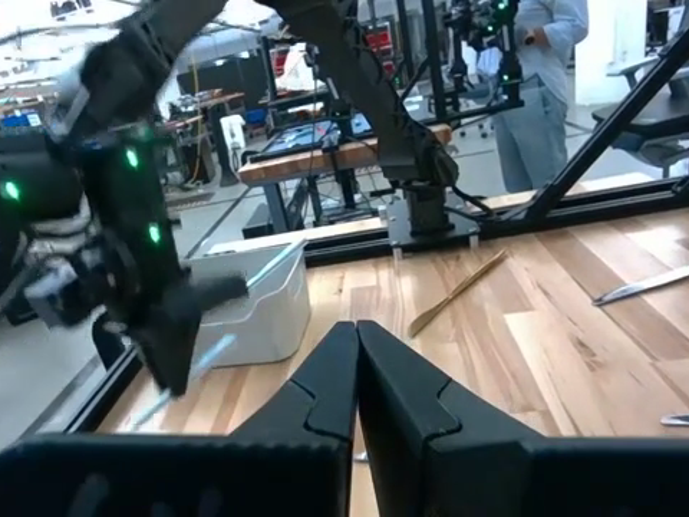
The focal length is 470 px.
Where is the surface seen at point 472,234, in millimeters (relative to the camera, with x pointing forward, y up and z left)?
(659, 33, -178)

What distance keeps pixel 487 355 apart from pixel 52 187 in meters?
0.380

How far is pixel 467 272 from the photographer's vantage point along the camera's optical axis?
1.958 ft

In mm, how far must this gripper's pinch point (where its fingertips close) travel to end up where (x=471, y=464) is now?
62

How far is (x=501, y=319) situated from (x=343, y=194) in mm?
2335

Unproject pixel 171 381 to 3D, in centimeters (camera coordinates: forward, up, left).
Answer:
(36.8, -10.0, 14.1)

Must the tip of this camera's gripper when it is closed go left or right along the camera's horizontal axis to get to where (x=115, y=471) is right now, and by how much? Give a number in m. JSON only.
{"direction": "left", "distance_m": 0.020}

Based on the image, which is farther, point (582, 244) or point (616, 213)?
point (616, 213)

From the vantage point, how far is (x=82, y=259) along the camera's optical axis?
1.008 ft

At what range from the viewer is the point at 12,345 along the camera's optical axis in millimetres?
2826

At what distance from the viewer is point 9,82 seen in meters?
3.928

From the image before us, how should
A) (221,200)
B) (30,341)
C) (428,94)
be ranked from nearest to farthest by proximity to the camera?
(428,94)
(30,341)
(221,200)

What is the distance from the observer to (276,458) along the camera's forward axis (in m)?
0.034

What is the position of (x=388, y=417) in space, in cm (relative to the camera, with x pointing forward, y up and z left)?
(7.5, -2.6, -0.7)

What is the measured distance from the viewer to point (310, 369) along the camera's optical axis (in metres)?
0.078

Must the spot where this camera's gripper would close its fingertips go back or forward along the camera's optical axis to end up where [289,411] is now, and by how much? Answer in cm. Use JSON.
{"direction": "back", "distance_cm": 4.7}

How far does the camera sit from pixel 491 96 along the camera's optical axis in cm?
180.8

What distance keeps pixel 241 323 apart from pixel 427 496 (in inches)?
16.77

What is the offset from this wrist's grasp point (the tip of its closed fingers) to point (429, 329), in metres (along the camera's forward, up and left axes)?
(0.385, -0.055, -0.085)

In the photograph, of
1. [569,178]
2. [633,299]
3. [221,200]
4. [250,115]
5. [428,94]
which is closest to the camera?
[633,299]

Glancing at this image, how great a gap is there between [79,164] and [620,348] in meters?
0.456

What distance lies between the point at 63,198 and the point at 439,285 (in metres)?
0.417

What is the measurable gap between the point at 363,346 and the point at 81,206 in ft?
0.995

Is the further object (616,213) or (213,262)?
(616,213)

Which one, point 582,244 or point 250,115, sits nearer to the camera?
point 582,244

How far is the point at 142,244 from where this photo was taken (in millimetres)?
328

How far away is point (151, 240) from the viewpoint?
33.1 centimetres
